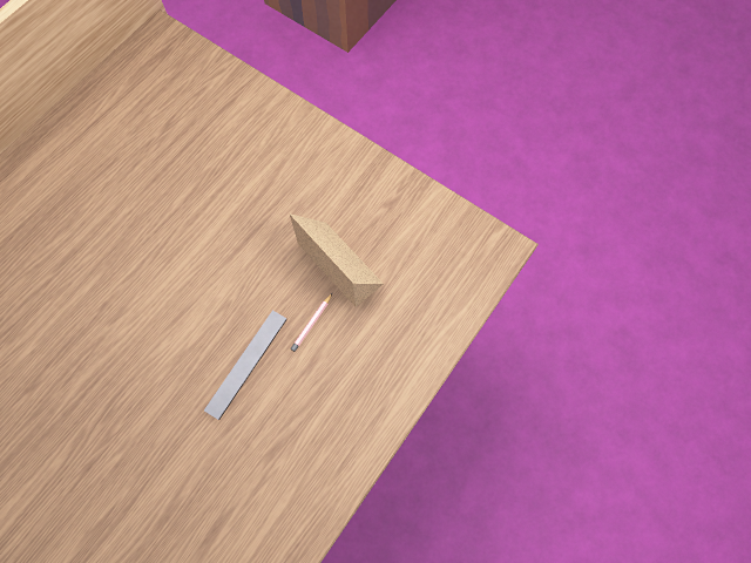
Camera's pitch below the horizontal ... 70 degrees
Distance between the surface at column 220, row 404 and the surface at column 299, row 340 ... 0.134 m
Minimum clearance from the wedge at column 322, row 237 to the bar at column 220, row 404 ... 0.085 m
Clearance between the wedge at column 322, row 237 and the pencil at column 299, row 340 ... 0.011 m
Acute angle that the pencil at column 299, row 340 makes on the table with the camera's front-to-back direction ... 32 degrees
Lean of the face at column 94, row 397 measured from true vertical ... 90 degrees
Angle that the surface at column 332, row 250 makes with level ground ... 61 degrees
